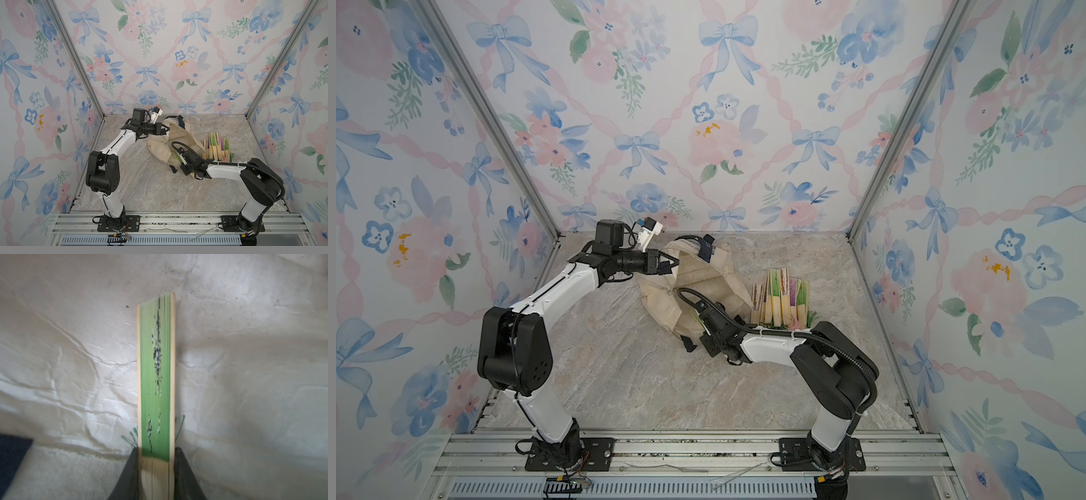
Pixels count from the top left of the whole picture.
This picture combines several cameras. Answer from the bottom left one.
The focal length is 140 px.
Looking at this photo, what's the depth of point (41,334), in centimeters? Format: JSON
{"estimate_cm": 10.1}
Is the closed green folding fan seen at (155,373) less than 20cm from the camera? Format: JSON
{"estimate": true}
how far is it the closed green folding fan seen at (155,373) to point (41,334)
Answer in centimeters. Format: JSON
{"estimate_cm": 9.0}
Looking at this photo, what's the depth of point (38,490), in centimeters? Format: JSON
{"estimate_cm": 9.0}
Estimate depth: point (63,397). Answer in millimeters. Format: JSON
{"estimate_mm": 98}
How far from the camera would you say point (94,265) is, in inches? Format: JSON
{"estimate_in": 4.5}
